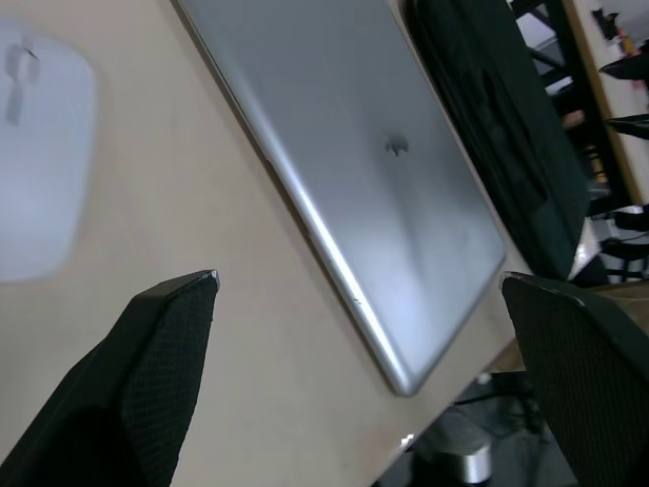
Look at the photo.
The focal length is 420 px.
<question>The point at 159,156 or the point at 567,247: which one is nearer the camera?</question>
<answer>The point at 159,156, it seems.</answer>
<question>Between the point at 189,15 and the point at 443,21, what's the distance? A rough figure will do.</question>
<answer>~31 cm</answer>
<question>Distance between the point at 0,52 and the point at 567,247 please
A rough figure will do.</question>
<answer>Straight line: 53 cm.</answer>
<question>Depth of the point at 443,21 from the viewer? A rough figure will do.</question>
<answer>Somewhere near 43 cm.</answer>
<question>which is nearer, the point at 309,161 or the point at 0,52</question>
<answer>That would be the point at 0,52.</answer>
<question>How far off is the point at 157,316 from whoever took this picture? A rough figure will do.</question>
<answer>7 cm or so.</answer>
